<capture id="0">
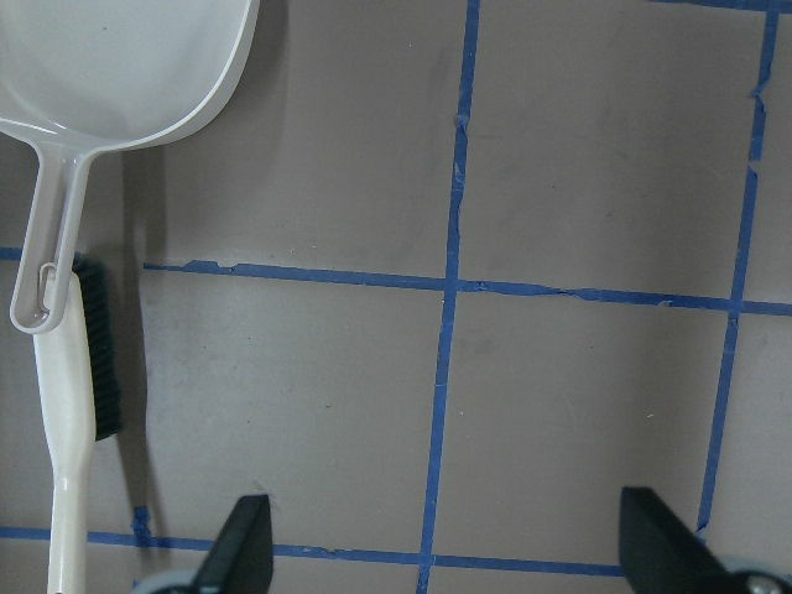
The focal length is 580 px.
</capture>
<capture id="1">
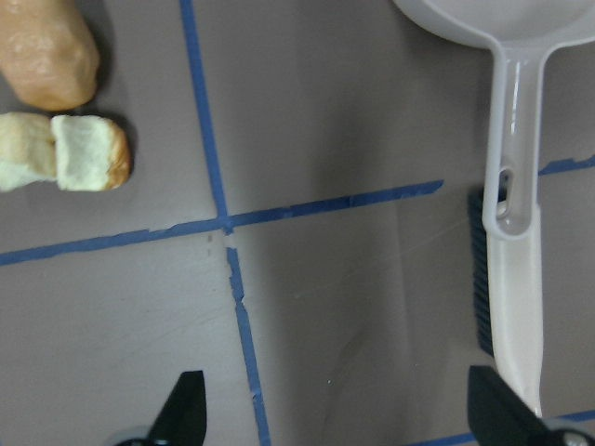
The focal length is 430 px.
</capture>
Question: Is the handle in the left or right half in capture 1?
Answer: right

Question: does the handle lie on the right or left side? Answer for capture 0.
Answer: left

